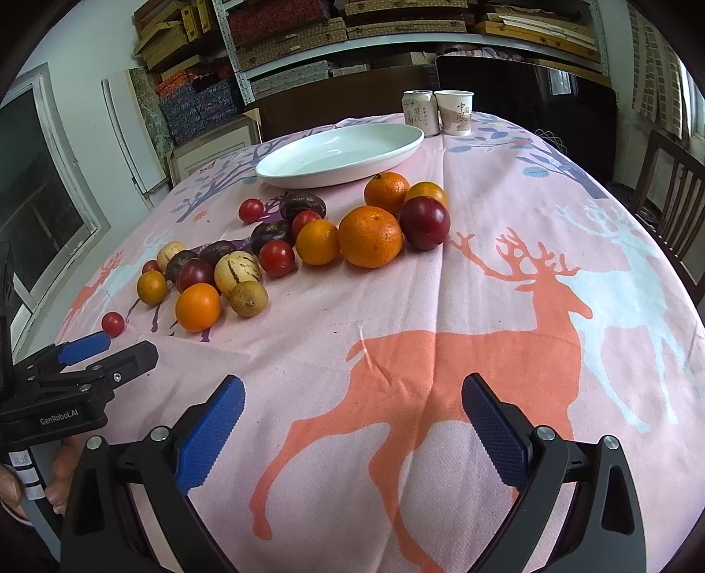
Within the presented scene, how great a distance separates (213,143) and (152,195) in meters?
0.488

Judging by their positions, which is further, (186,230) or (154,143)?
(154,143)

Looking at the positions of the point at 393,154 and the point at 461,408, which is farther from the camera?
the point at 393,154

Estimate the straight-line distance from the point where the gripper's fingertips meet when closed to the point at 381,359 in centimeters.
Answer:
2.2

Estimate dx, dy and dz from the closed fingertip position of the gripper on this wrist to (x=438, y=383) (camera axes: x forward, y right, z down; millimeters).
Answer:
(1, 42, 6)

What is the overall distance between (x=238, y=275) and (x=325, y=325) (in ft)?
0.280

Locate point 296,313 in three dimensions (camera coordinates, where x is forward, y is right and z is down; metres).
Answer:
(0.188, -0.041, 0.009)

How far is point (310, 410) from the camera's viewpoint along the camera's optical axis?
13.1 cm

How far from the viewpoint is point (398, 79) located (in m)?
0.887

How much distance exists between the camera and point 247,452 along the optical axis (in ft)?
0.388

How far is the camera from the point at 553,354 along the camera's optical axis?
122 millimetres

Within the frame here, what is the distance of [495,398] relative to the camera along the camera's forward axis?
0.084m

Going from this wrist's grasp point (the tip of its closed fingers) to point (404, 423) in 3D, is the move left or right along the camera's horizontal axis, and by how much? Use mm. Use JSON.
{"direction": "right", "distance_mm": 23}

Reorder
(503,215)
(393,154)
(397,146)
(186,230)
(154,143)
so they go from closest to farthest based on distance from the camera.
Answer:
(503,215) < (393,154) < (186,230) < (397,146) < (154,143)

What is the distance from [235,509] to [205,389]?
0.083 m

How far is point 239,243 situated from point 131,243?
0.336m

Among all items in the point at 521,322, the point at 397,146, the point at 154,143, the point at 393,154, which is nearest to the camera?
the point at 521,322

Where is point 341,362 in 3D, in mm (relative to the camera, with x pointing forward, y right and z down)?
(149, -7, 35)

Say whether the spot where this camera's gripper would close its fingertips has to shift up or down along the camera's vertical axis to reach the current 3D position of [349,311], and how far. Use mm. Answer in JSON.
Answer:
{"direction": "up", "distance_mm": 29}

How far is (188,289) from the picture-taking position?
185 millimetres

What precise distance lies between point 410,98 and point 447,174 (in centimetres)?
22.1

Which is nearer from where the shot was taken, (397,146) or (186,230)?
(186,230)

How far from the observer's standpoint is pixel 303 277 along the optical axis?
0.215 meters

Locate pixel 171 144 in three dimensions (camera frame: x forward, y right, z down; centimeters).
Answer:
(120.7, -115.4, -98.5)

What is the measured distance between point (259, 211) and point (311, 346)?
20.8cm

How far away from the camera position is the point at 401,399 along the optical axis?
128 mm

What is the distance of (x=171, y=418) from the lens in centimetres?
14.1
